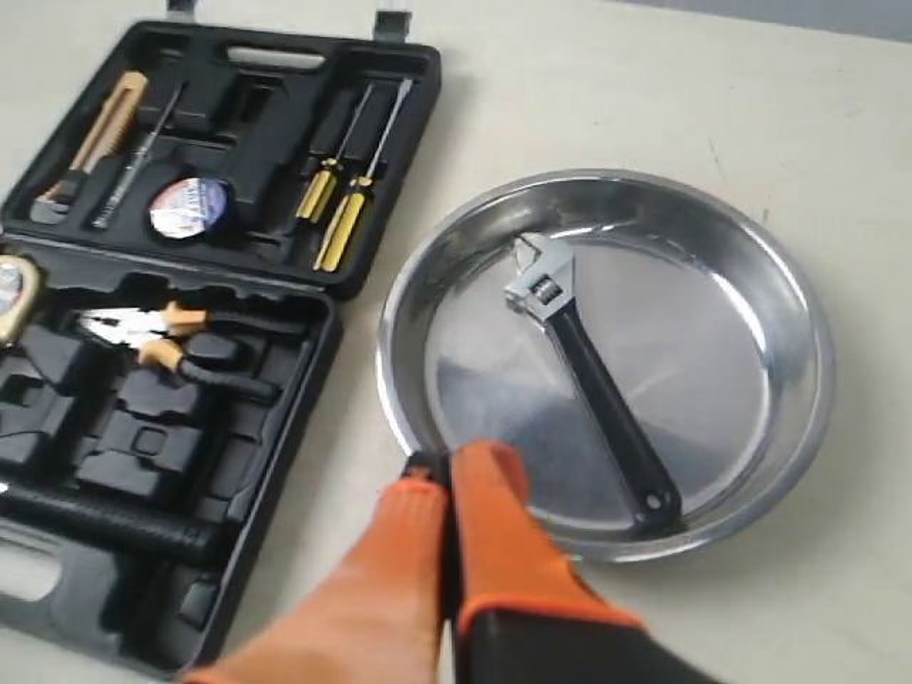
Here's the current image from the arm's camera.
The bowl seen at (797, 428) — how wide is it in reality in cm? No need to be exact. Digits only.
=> 24
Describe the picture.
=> An open black toolbox with various tools sits beside a round, shiny dish holding an adjustable wrench, with orange gripper fingers in the foreground.
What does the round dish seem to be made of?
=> It seems to be made of stainless steel or a similar shiny metal.
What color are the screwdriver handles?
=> Yellow and black
